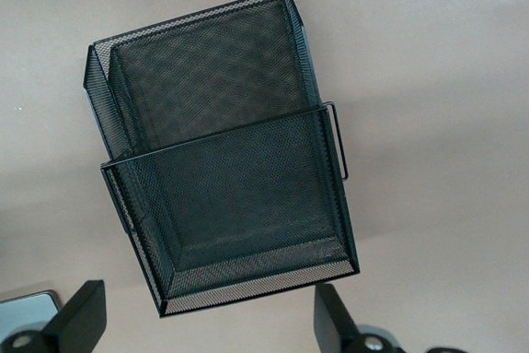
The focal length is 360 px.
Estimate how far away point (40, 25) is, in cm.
49.0
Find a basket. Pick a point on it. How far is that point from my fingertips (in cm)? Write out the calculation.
Where the fingertips would meet: pixel (213, 291), depth ≈ 16.4 cm
Basket: pixel (223, 178), depth ≈ 53.8 cm
Ahead = object depth - fingertip depth = 53.8 - 16.4 = 37.4 cm
Right of the fingertips ≈ -1.0 cm
Down from the fingertips ≈ -3.5 cm
Straight-line distance = √(ahead² + right² + down²) = √(37.4² + (-1.0)² + (-3.5)²) = 37.6 cm
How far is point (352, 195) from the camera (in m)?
0.546
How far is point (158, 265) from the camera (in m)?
0.456
